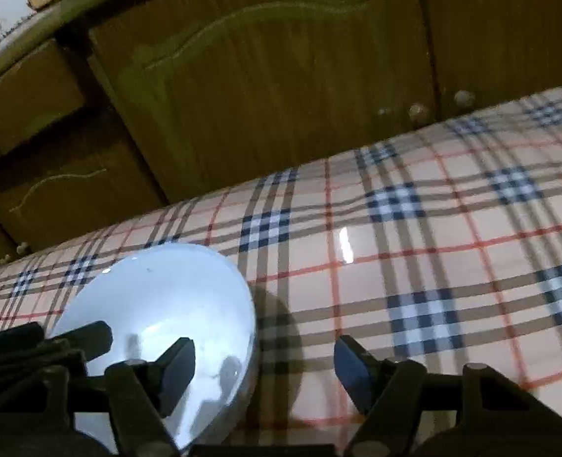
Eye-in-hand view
Prompt: Estimate the true distance between point x=291, y=115 and point x=225, y=291. Give it in centimetres. Answer in JSON.
Response: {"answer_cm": 28.1}

Prompt: Estimate the true distance between point x=369, y=295 and point x=93, y=128. Give it in centimetres. Answer in JSON.
Response: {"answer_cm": 41.1}

Prompt: Estimate the true distance between point x=217, y=125 and point x=91, y=181. Give it in centimetres. Answer in JSON.
Response: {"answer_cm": 22.1}

